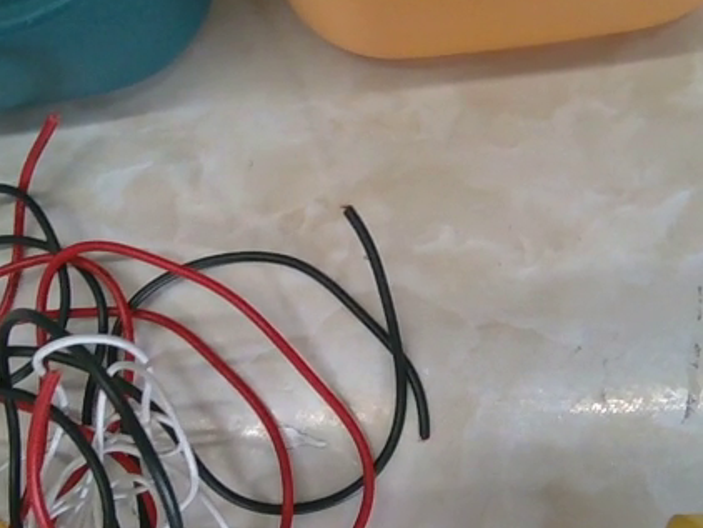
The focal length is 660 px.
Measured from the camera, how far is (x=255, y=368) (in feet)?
0.662

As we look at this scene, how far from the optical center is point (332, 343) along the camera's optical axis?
20.0 centimetres

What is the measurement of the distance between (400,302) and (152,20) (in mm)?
110

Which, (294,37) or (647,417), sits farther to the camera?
(294,37)

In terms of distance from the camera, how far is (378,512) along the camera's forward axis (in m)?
0.189

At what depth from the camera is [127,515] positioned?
7.76 inches

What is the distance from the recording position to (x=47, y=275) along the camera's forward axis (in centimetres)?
19.9

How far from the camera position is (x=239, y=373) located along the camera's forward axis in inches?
7.95

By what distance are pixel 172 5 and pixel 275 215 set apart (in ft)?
0.224

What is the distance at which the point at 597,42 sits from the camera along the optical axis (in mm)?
206

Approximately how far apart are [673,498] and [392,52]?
151 mm

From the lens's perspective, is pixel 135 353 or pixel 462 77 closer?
pixel 135 353

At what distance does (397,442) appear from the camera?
0.626 ft

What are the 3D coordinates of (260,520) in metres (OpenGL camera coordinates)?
(-0.027, -0.077, -0.193)

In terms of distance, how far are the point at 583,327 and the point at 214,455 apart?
11.7 cm

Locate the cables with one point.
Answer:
[85,447]

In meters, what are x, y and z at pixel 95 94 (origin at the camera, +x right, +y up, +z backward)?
(-0.084, 0.056, -0.216)
